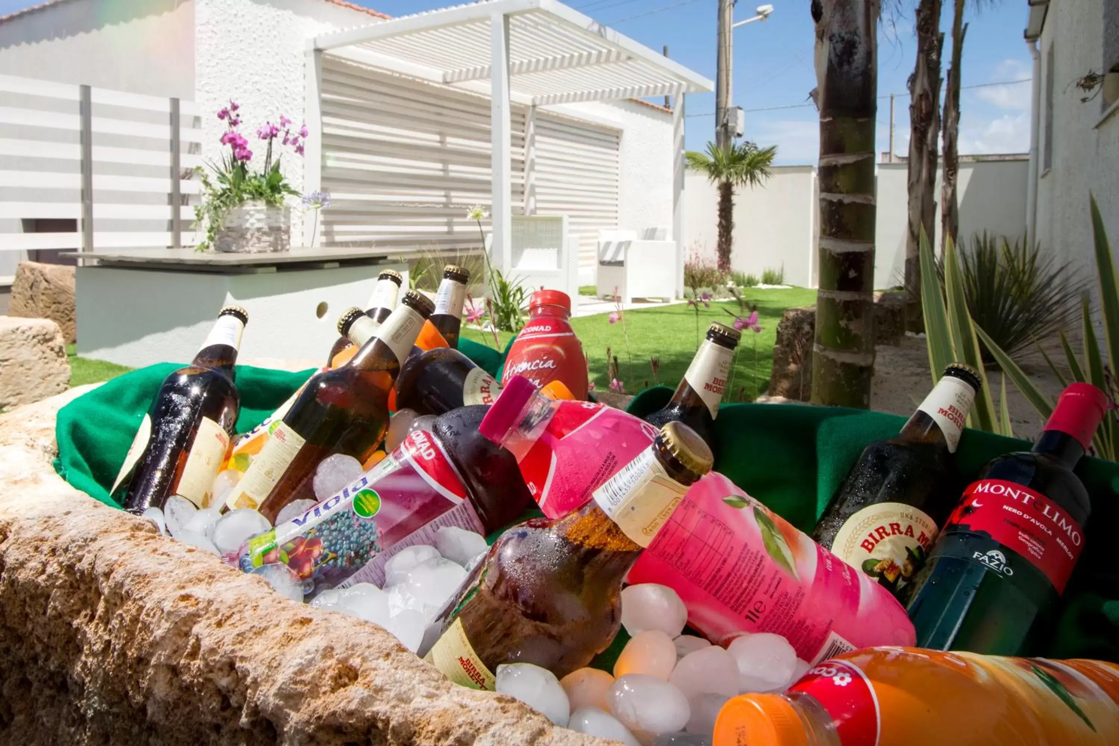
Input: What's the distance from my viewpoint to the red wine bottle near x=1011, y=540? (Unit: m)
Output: ~0.66 m
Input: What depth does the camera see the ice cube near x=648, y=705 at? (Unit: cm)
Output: ~60 cm
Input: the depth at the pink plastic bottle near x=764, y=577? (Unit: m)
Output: ~0.68 m
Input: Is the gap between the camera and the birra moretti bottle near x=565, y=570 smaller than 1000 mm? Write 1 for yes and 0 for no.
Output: 1
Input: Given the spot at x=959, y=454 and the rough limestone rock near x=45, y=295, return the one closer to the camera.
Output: the spot at x=959, y=454
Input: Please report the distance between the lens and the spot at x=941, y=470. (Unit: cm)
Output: ~78 cm
